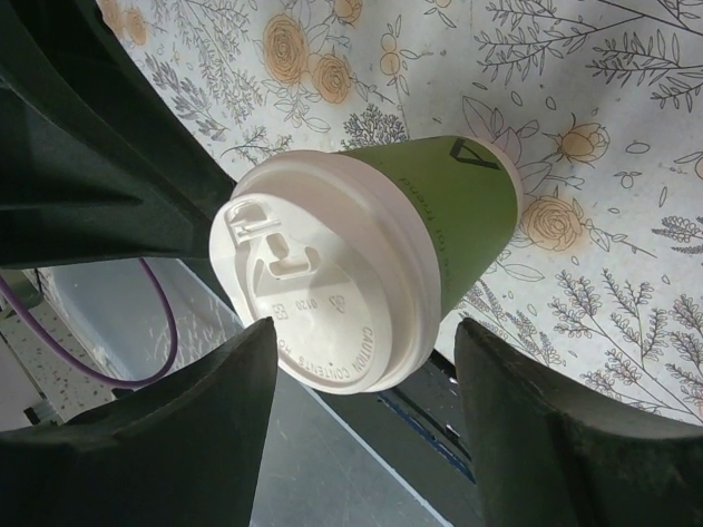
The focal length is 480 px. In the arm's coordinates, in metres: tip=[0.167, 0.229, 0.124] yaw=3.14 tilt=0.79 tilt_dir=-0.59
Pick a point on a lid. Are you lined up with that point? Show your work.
Lid: pixel (299, 279)
Where the gripper would land if lowered vertically: (365, 324)
Error right in the picture ~ -0.022 m
Error up in the picture ~ 0.011 m
Picture right, in the arm's axes = (cos(yaw), sin(yaw)) = (cos(3.14), sin(3.14)) = (-1.000, 0.002)
Picture up, in the arm's axes = (-sin(yaw), cos(yaw)) = (-0.002, -1.000)
Move = error right * picture right + error up * picture up = -0.022 * (-1.000, 0.002) + 0.011 * (-0.002, -1.000) = (0.022, -0.011) m
Goal = tip + move = (0.167, 0.229) + (0.022, -0.011) = (0.189, 0.218) m
Length of the move = sqrt(0.022**2 + (-0.011)**2) = 0.025 m
Lined up (within 0.02 m)? 0.025 >= 0.02, so no
